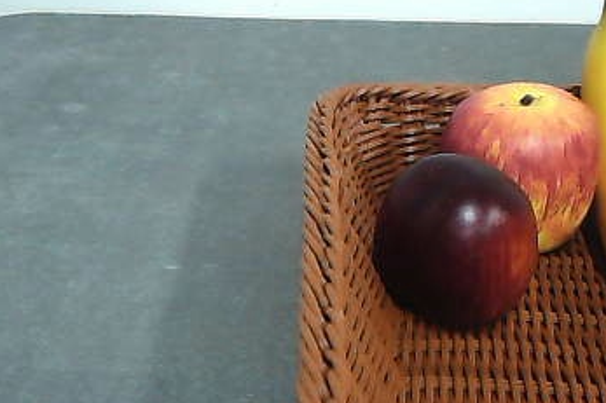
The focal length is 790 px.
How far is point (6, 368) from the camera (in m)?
0.309
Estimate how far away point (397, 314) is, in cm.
32.0
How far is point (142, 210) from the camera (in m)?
0.414
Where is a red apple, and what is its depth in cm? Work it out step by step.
Pixel: (528, 128)
Edge pixels: (477, 91), (589, 204)
Apparent span = sqrt((589 - 477)**2 + (204 - 91)**2) = 159 px
True span ~ 6.9 cm
Distance from the camera = focal length * true span / apparent span = 790 * 6.9 / 159 = 34.3 cm
